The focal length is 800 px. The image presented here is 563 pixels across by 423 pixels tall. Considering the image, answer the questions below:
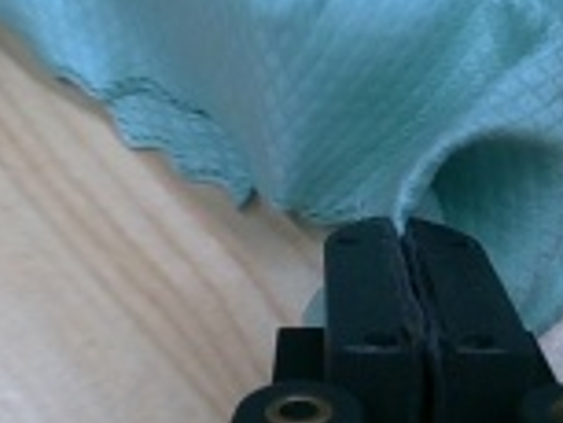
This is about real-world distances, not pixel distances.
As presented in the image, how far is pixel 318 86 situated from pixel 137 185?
0.046 meters

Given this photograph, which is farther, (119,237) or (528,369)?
(119,237)

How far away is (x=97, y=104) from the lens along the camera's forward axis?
5.95 inches

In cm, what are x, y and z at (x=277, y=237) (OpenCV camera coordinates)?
(0.0, 0.5, 13.7)

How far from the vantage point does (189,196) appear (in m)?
0.142

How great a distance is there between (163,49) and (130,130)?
0.016 meters

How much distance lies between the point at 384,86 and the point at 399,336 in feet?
0.150

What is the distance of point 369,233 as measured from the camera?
0.317 feet

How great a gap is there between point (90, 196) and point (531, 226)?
0.253ft

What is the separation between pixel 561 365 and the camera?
0.122 metres

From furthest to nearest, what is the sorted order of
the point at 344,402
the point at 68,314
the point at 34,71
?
the point at 34,71
the point at 68,314
the point at 344,402

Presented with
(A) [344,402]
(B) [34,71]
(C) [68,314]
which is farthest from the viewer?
(B) [34,71]

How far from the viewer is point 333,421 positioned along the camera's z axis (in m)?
0.068

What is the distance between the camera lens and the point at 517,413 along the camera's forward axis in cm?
7.1

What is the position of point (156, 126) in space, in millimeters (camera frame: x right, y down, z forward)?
(-22, -15, 147)

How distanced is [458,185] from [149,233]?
0.056m

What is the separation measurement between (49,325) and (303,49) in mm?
63

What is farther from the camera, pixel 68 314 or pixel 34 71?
pixel 34 71

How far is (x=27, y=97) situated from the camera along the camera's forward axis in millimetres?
153

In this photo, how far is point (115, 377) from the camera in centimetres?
12.9

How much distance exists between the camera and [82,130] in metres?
0.149

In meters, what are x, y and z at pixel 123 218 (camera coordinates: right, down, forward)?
(-0.027, 0.001, 0.141)
